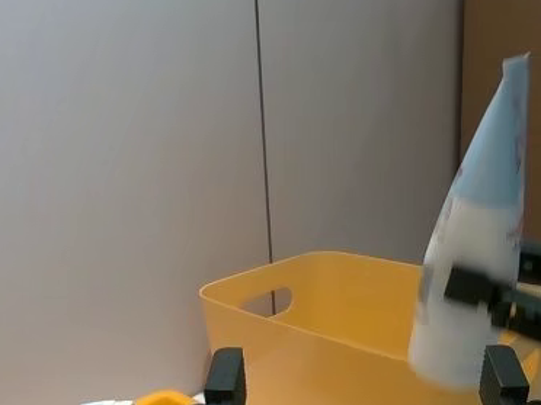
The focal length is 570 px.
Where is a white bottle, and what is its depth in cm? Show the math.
Position in the image: (477, 232)
Opposite edges: (441, 213), (521, 227)
Span in the image = sqrt((521 - 441)**2 + (227 - 213)**2) = 81 px
True span ~ 3.9 cm
Depth = focal length * true span / span in the image = 570 * 3.9 / 81 = 27.4 cm
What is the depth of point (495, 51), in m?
0.904
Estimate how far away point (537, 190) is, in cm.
91.1
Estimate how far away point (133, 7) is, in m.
0.474
